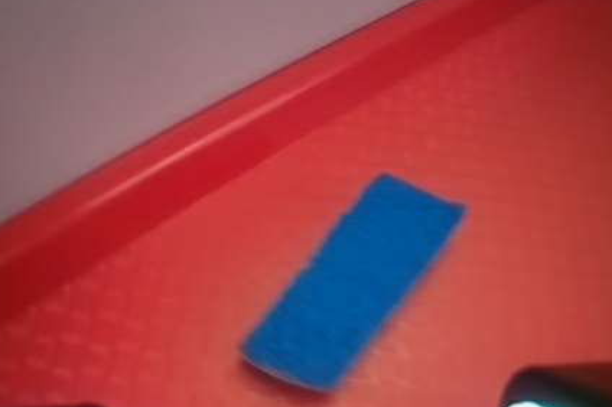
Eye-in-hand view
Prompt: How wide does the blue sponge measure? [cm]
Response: 2.9

